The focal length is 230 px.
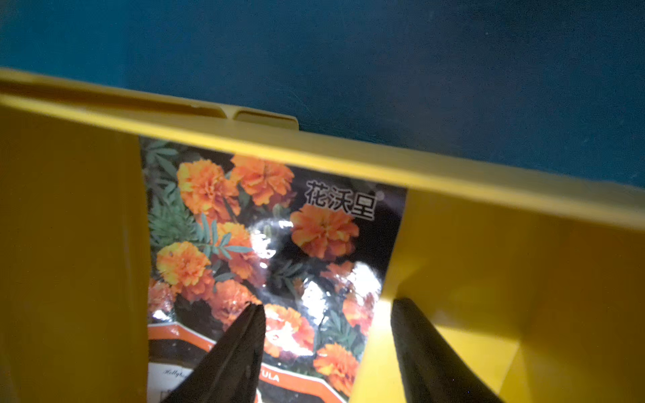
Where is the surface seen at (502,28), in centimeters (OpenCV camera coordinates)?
(10.0, -8.5, 12.5)

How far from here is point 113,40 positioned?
220 mm

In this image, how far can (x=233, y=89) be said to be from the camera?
0.186 metres

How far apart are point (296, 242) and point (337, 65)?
118mm

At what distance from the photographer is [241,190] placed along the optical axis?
4.02 inches

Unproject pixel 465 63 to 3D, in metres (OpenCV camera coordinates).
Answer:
(0.085, -0.071, 0.133)

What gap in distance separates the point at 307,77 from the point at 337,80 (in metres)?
0.023

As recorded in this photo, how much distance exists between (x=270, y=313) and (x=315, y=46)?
160 millimetres

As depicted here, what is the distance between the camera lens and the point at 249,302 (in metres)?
0.109

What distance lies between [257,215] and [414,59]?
12.9 centimetres

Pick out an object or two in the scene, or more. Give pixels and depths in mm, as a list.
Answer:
- marigold seed bag (265, 227): 105 mm

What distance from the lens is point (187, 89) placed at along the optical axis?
20.1 cm

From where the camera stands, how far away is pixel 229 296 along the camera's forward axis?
0.367 ft

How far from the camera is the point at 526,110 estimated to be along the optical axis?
128 mm

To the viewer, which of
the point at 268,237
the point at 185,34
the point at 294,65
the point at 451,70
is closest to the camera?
the point at 268,237

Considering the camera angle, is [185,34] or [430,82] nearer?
[430,82]

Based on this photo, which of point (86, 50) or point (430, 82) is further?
point (86, 50)

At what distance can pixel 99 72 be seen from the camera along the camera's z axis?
23.3 centimetres
